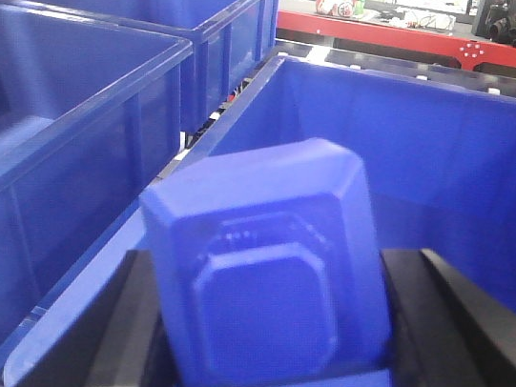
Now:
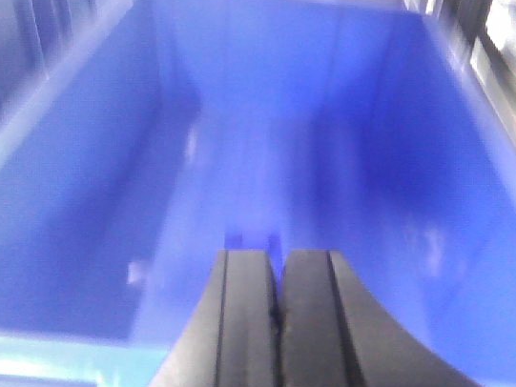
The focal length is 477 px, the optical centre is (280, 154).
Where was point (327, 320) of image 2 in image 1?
moved
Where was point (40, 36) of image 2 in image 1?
[180, 100]
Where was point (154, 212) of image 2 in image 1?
hidden
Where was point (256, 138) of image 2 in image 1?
hidden
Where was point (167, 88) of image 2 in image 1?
hidden
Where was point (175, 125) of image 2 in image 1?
hidden
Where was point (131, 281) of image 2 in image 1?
hidden
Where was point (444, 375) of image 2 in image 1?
on the gripper
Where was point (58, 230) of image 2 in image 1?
hidden
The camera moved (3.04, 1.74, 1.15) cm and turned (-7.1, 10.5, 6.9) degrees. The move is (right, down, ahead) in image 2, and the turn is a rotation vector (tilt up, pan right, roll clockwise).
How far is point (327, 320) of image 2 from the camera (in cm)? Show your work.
Match in image 1: it moved, so can't triangulate
Estimated depth ≈ 8.8 cm
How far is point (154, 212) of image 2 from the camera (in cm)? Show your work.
Match in image 1: hidden, so can't triangulate
Estimated depth ≈ 49.1 cm
